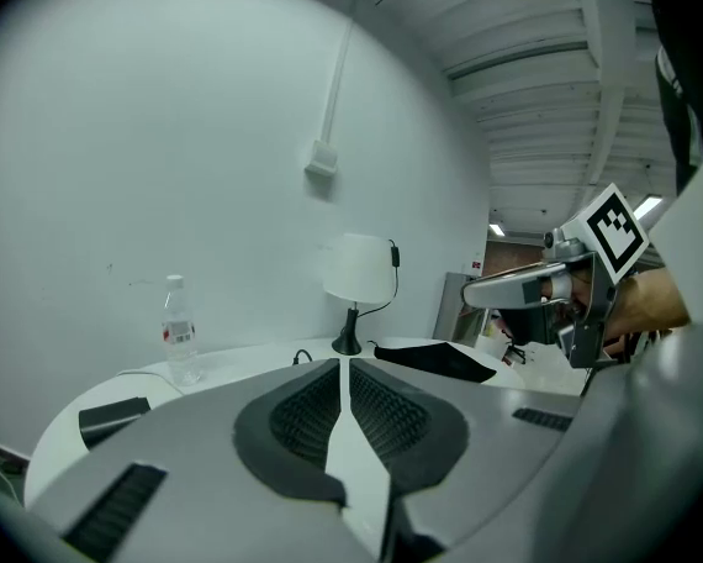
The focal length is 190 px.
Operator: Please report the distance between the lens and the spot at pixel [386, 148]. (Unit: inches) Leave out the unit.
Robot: 25.2
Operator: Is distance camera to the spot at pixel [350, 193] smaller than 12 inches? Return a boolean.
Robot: False
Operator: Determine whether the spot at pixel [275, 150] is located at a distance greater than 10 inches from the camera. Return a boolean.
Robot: True
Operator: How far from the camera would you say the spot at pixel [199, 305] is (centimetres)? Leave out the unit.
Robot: 37.9
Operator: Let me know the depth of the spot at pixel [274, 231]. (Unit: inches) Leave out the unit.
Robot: 18.2
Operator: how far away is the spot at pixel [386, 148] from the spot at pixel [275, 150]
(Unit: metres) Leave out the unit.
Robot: 0.453
